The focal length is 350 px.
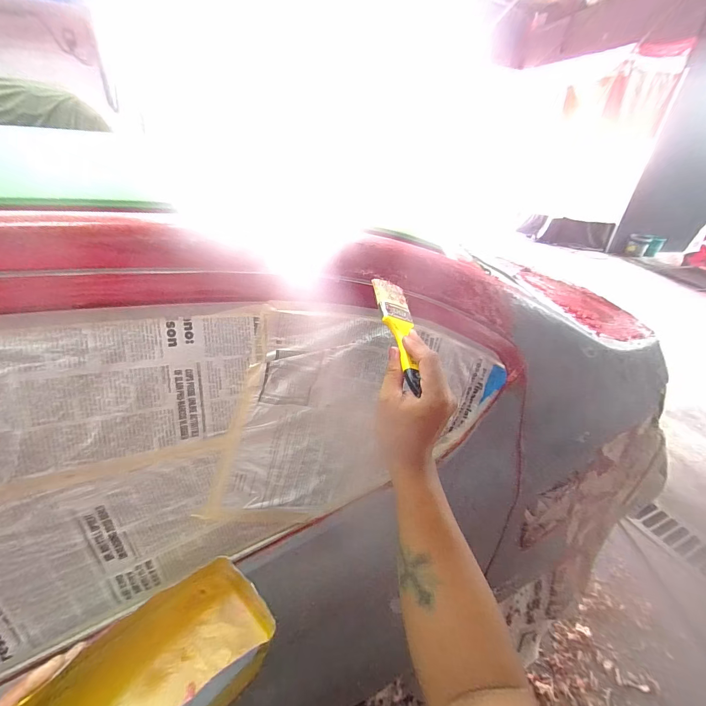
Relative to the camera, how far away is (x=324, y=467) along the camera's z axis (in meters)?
0.502

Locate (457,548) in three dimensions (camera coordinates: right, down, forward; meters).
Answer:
(0.108, 0.203, 0.367)

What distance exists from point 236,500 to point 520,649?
4.070ft

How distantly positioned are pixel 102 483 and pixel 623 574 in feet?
7.333

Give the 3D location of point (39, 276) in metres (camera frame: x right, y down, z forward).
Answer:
(-0.291, -0.071, 0.327)

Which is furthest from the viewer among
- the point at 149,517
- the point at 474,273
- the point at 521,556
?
the point at 521,556

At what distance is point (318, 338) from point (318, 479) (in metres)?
0.200

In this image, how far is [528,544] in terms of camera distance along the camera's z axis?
0.802 meters

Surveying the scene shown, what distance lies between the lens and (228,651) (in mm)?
333

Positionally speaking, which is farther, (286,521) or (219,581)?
(286,521)

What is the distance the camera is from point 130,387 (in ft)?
1.230

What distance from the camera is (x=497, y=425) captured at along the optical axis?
69.4 cm

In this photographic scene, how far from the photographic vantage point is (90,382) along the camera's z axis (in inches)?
14.05

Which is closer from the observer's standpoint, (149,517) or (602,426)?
(149,517)

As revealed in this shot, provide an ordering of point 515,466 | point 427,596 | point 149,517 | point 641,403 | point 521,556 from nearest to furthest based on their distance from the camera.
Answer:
point 427,596
point 149,517
point 515,466
point 521,556
point 641,403

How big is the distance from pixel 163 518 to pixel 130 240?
0.315m

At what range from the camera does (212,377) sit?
0.414 meters

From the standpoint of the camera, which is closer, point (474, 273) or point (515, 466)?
point (474, 273)

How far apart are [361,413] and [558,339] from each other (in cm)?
52.1

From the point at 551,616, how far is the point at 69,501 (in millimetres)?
1354

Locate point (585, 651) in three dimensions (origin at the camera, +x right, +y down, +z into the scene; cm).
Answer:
(89.9, 115.6, 136.3)

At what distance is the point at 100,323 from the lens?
359mm

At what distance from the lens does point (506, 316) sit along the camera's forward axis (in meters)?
0.646
